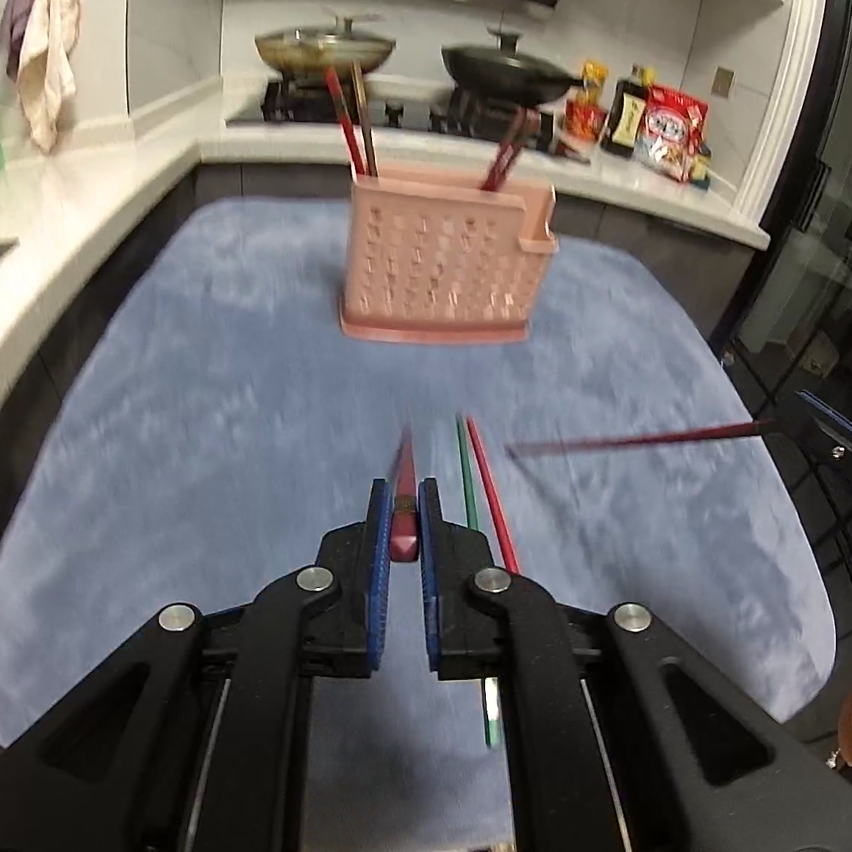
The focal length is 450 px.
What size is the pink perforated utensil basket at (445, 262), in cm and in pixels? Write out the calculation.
Actual size ≈ 16.0 cm
Opposite edges: (442, 342), (459, 170)
Apparent size = sqrt((459 - 442)^2 + (342 - 170)^2) = 173 px
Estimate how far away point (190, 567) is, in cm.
23.4
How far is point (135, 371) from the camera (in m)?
0.337
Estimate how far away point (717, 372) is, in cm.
46.3
